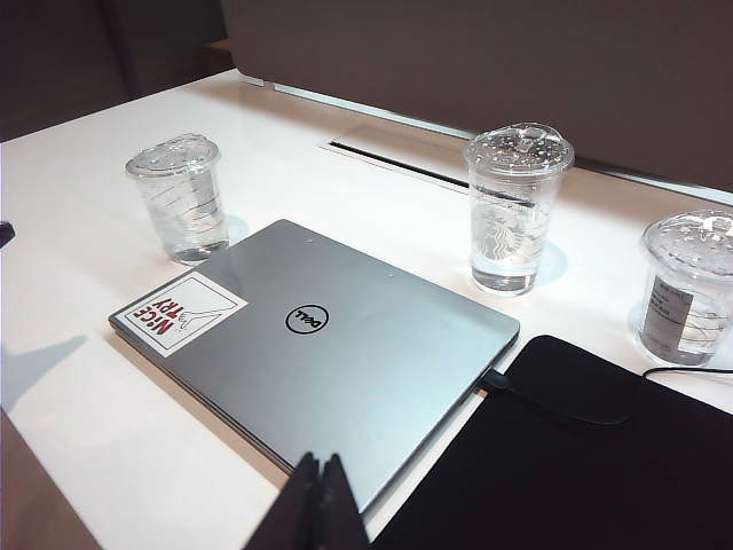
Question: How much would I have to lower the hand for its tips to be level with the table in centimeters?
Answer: I'd estimate 25 cm.

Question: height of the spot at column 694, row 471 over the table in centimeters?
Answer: It's 0 cm up.

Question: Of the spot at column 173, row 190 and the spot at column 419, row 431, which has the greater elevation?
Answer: The spot at column 173, row 190 is higher.

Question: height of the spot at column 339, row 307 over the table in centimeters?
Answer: Its height is 2 cm.

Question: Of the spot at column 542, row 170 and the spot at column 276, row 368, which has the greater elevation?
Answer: The spot at column 542, row 170 is higher.

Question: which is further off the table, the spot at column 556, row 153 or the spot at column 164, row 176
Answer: The spot at column 556, row 153 is higher.

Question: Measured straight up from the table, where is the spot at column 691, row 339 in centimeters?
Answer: It's 3 cm up.

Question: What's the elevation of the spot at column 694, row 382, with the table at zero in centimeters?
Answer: Its height is 0 cm.

